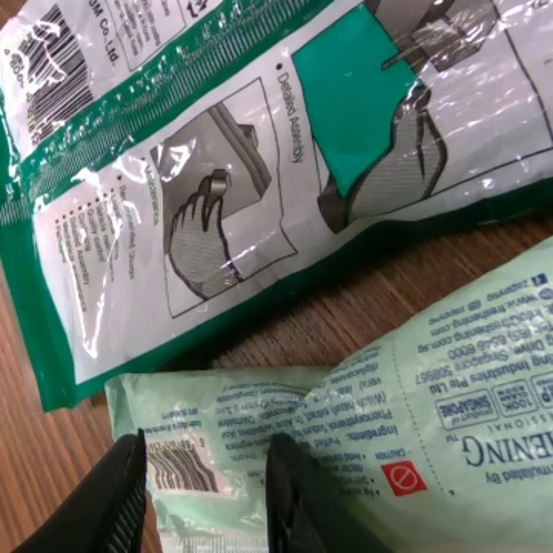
Work out how far the gripper fingertips are from the green packet at (223, 140).
73 mm away.
